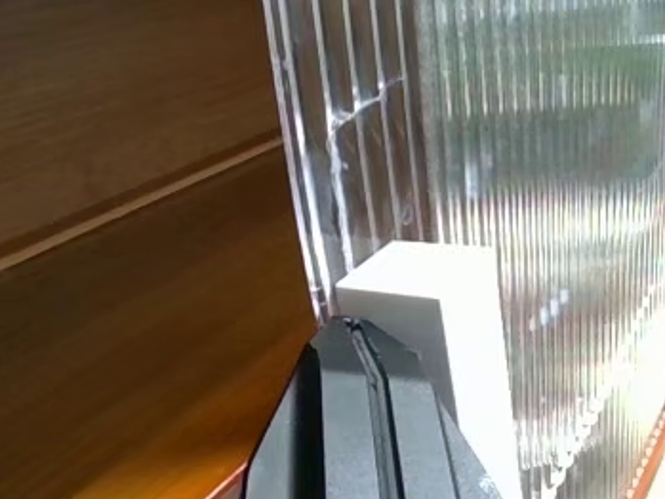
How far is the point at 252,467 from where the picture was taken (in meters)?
0.076

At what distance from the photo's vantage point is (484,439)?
0.115 m

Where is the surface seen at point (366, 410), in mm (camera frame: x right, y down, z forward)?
(4, 18, 82)

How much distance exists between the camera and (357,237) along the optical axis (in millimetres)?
112

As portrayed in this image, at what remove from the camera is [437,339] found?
10.1 centimetres

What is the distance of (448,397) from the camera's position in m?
0.105

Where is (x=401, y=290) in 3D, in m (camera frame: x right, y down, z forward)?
(0.009, 0.006, 0.103)

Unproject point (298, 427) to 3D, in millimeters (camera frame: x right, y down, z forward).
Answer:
(-4, 20, 81)

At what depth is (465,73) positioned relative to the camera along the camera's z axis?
134 millimetres

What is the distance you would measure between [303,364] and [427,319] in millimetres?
18

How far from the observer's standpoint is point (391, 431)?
0.081 metres

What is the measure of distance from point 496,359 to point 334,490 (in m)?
0.053

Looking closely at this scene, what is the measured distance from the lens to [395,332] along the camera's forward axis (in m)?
0.105

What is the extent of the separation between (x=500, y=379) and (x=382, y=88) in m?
0.049

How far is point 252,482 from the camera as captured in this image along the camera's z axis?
0.074 meters
